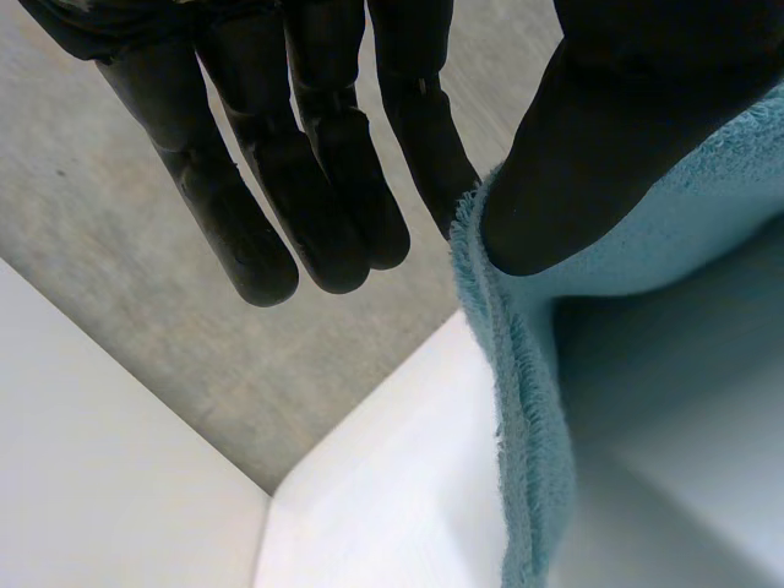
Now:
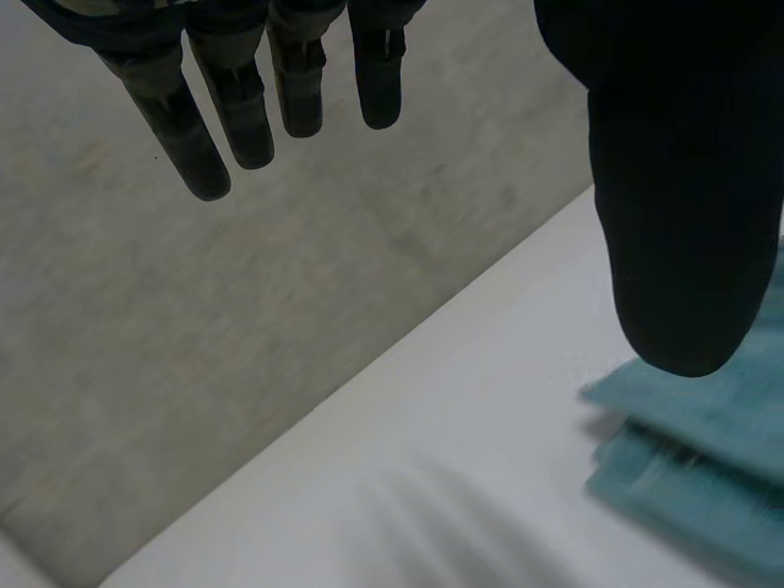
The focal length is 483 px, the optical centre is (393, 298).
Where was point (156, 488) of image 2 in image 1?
[317, 396]
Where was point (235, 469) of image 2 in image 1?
[385, 378]
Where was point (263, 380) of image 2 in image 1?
[401, 293]
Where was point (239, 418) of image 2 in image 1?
[383, 330]
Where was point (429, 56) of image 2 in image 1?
out of view
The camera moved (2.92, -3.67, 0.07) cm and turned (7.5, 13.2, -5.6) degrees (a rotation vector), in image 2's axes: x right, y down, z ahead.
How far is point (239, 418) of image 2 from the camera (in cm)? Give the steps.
Same point in image 1: (383, 330)
Lens distortion: small
With the camera's turn undone = (383, 330) rotated by (-7.5, -13.2, 5.6) degrees = (261, 390)
Disparity in y = 390 - 418 = -28 px
Pixels from centre = 390 - 298 = 92 px
Depth = (focal length * move down - pixels from centre * move ahead) / disparity = (483 * (-3.67) - 92 * 0.07) / (-28) = (-1772.61 - 6.44) / (-28) = -1779.05 / (-28) = 63.5 cm
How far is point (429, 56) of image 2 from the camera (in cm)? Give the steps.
Same point in image 1: out of view, so can't triangulate
Estimated depth ≈ 70.3 cm
